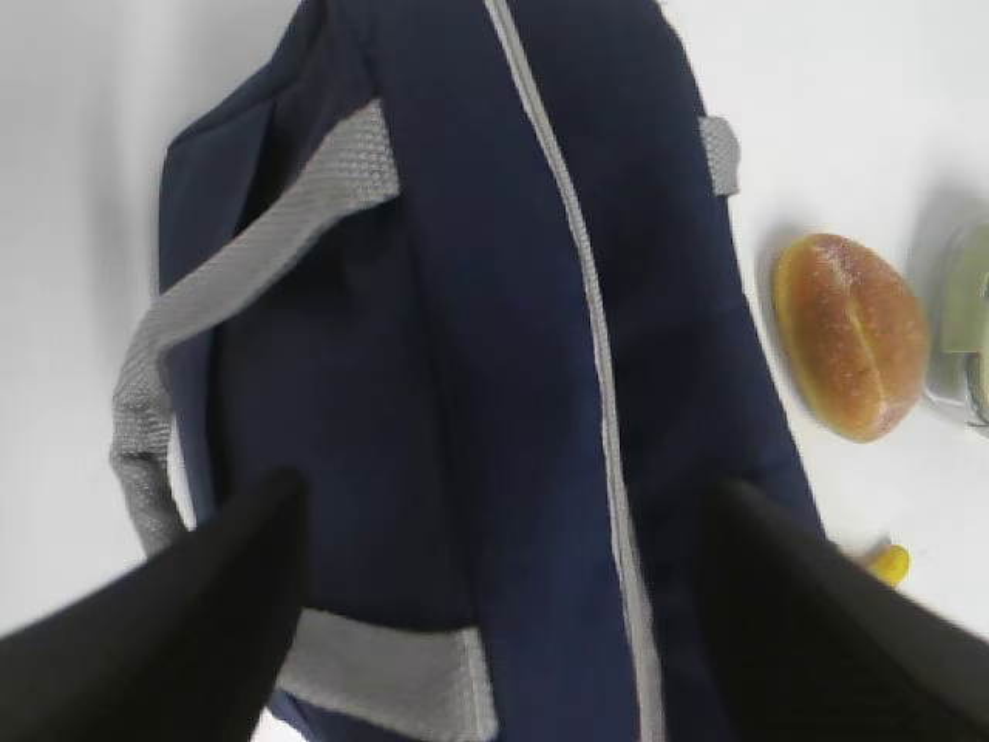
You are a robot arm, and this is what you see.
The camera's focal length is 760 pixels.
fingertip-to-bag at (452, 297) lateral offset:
left: 10 mm
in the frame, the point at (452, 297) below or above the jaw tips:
above
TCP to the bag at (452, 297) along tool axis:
24 mm
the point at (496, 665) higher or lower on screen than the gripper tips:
lower
